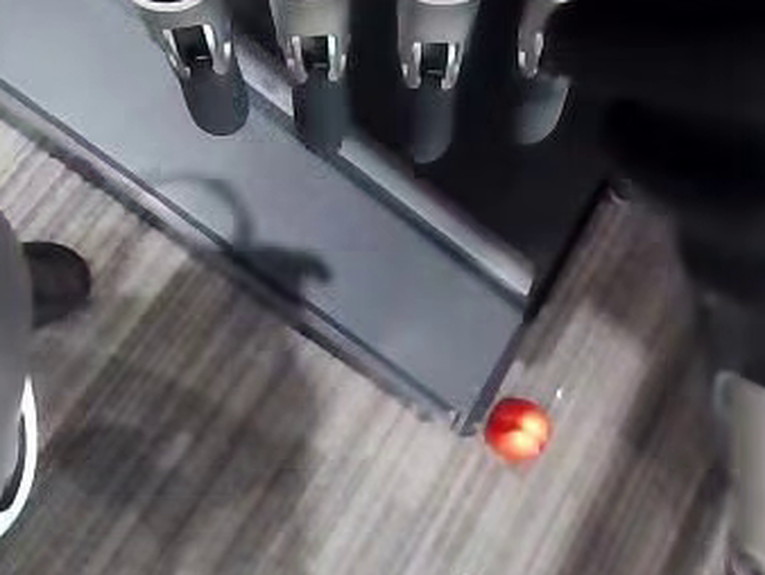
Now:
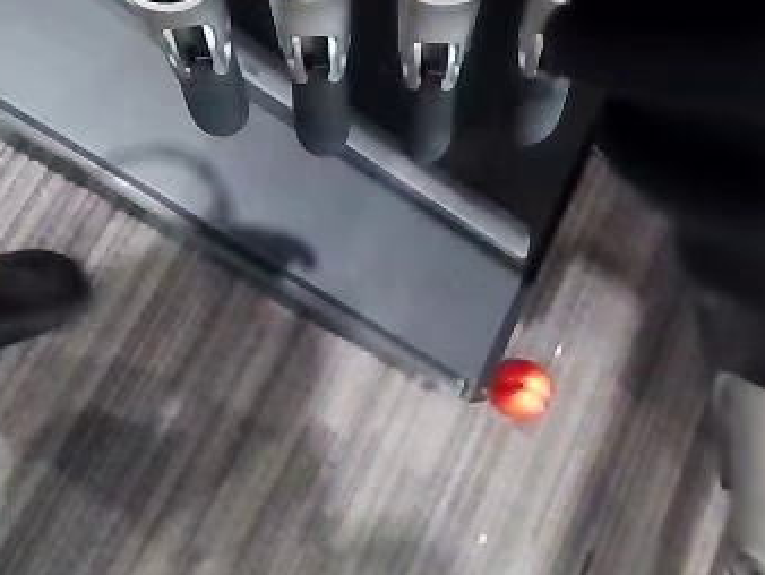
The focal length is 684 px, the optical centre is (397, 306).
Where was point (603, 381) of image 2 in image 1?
[603, 430]
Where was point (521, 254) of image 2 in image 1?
[523, 290]
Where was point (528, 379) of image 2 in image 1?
[525, 419]
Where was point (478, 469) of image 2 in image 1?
[467, 507]
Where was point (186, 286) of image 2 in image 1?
[189, 294]
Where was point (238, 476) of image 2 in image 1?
[222, 489]
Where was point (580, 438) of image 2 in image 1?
[575, 485]
